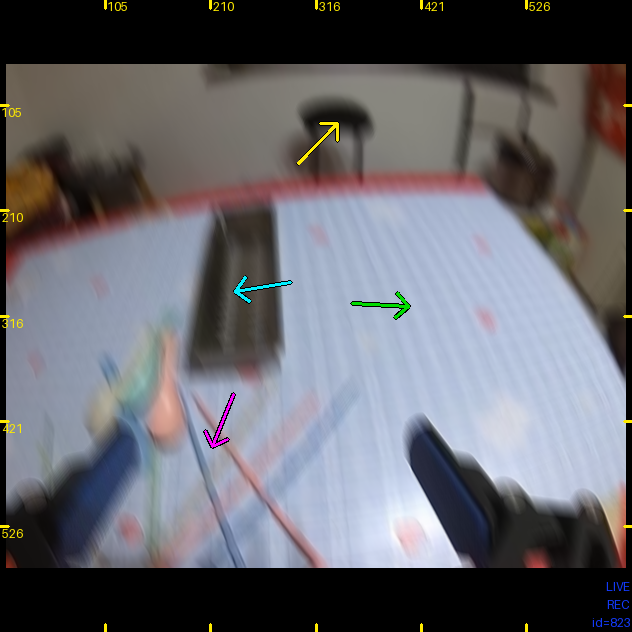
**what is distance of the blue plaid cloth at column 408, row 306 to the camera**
About 16.0 in.

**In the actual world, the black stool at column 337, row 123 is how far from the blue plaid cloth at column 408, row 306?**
Looks like 35.2 in.

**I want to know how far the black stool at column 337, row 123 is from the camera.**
Roughly 40.1 in.

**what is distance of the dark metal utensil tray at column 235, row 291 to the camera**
Looks like 17.0 in.

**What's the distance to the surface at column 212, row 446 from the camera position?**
11.5 in, roughly.

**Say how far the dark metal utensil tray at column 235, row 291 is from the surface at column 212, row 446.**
roughly 8.3 in

